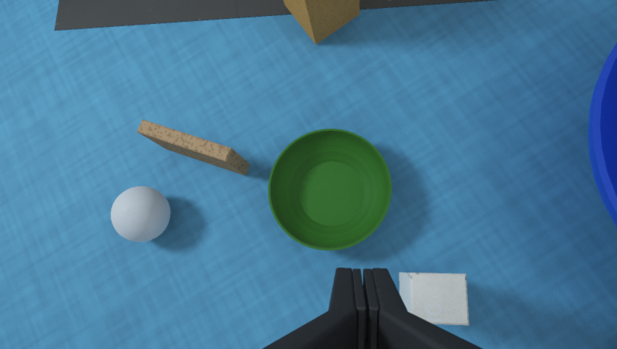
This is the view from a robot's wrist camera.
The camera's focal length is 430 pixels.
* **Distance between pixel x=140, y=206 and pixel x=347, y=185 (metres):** 0.14
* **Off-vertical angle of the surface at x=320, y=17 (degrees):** 0
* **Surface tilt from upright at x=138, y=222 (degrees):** 55
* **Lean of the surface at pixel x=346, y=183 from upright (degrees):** 90
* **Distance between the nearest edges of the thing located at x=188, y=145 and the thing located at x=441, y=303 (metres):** 0.13
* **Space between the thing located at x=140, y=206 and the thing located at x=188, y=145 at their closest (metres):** 0.03
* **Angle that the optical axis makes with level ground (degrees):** 75
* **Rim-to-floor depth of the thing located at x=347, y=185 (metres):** 0.02
